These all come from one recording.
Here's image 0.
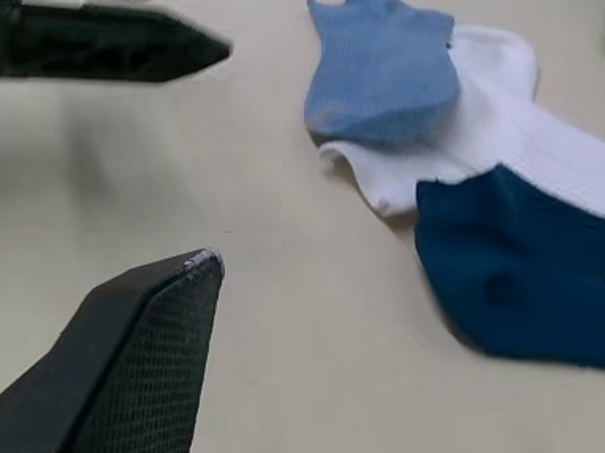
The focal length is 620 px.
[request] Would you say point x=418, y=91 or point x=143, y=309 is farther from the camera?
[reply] I think point x=418, y=91.
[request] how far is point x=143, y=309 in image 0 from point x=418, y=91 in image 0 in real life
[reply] roughly 255 mm
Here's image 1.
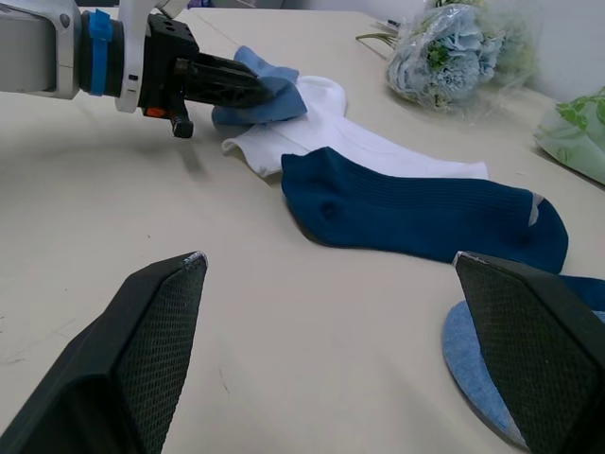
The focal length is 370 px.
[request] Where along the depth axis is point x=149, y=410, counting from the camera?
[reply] Around 65 mm.
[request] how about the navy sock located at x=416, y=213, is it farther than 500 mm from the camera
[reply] No
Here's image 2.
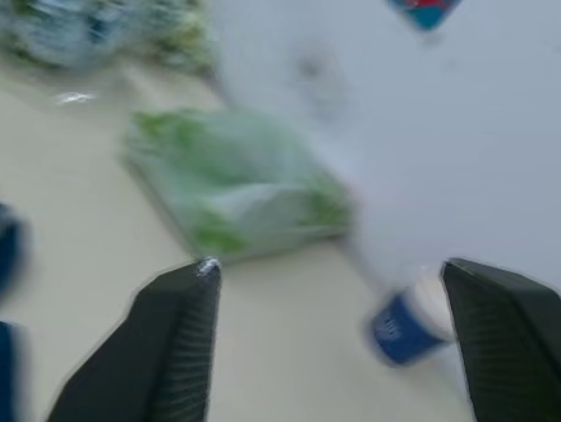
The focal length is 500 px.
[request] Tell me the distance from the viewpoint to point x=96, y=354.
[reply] Roughly 68 mm from the viewpoint.
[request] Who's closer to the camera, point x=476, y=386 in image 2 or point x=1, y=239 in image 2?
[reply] Point x=476, y=386 in image 2 sits closer.
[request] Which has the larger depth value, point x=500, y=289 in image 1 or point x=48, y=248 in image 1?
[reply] Point x=48, y=248 in image 1 is more distant.
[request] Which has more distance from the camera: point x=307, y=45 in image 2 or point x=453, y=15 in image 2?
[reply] Point x=307, y=45 in image 2 is deeper.
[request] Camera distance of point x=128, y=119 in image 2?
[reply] It's roughly 499 mm from the lens.
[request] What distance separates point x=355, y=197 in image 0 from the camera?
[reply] 272 mm.
